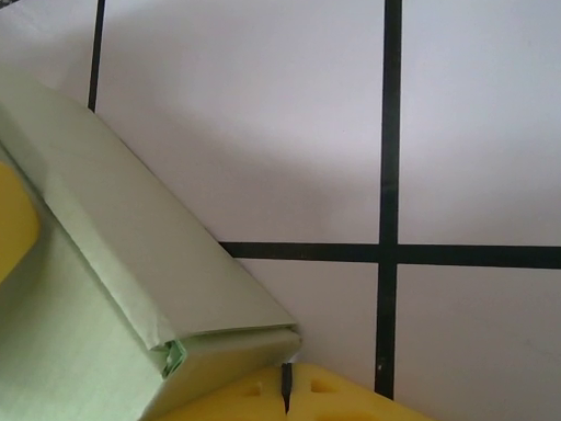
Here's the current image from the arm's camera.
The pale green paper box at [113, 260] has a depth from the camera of 73 millimetres.
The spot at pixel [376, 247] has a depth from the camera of 91 millimetres.
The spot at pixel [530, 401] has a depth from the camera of 74 millimetres.
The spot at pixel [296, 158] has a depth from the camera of 104 millimetres.
